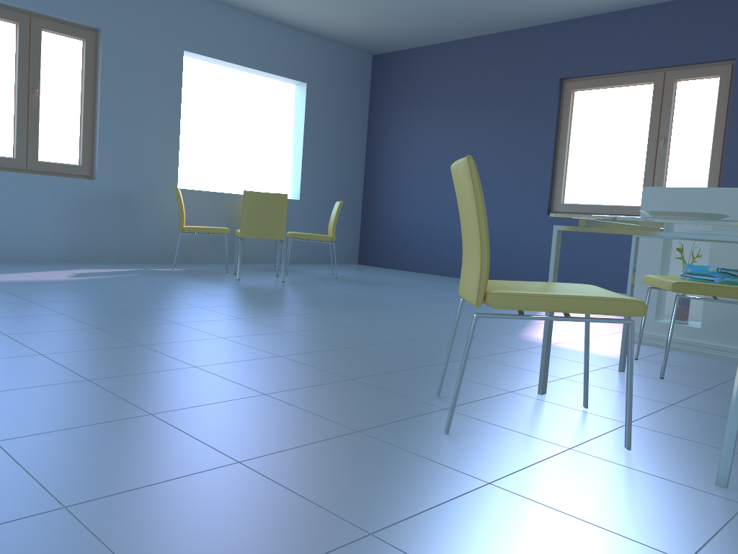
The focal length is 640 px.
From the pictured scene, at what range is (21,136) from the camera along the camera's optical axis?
5066mm

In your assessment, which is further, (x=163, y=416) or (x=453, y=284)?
(x=453, y=284)

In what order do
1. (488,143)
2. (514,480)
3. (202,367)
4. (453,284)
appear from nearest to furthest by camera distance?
(514,480) < (202,367) < (453,284) < (488,143)

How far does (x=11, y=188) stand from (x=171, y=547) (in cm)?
486

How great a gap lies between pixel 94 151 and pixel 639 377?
15.7 feet

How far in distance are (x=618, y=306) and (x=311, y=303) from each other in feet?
8.44

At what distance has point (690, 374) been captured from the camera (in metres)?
2.59

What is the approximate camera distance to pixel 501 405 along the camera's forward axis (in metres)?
1.93

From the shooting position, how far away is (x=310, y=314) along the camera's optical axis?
347 cm

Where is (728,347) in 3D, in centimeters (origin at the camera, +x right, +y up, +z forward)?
(167, -33, 298)

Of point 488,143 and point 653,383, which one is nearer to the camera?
point 653,383

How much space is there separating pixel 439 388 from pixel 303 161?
214 inches

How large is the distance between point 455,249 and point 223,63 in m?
3.02

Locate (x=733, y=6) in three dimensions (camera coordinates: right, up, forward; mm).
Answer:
(2806, 2079, 4922)

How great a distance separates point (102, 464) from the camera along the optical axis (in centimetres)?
128

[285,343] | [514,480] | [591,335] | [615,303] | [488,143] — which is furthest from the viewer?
[488,143]

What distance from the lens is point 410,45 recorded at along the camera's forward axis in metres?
7.07

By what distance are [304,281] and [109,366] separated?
322 cm

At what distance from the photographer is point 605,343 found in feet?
10.5

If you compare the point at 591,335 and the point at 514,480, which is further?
the point at 591,335

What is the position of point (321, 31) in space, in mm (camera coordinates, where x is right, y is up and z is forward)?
(-501, 2607, 6789)

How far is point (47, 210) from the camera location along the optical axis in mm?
5211

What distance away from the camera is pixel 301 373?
215cm
